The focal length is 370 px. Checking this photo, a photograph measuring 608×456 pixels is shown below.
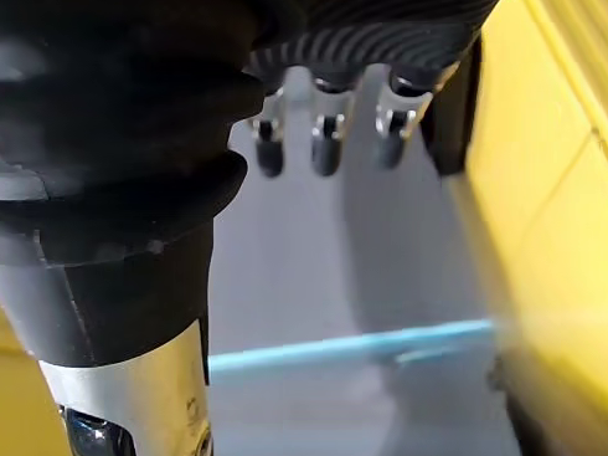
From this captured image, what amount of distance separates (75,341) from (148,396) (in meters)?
0.03

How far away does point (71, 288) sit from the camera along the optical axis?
7.0 centimetres

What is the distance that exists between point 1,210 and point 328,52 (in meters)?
0.08

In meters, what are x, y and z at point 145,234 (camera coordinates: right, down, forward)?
(-0.028, 0.001, 0.064)

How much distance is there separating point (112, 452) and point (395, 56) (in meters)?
0.13

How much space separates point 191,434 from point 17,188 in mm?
84

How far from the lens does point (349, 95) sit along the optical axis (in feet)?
0.51

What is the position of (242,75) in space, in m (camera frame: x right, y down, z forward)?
(-0.011, -0.028, 0.068)

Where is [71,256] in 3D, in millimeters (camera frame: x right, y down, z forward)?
(-40, 5, 62)

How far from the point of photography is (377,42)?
97mm

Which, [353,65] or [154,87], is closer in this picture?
[154,87]

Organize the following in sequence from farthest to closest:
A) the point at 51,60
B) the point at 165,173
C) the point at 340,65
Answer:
the point at 340,65, the point at 165,173, the point at 51,60

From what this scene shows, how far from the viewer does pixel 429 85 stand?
13.2cm

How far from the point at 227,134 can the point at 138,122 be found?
0.02m

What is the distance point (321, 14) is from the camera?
0.268 ft

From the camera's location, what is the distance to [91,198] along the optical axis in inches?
2.38

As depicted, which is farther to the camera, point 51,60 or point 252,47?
point 252,47

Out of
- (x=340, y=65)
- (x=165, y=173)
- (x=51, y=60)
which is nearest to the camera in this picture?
(x=51, y=60)

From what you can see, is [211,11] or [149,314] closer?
[211,11]

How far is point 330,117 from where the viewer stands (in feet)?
0.56

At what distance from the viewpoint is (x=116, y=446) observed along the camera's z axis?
0.10 metres

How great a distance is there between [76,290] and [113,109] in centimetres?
3.9

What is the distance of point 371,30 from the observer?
0.09 metres
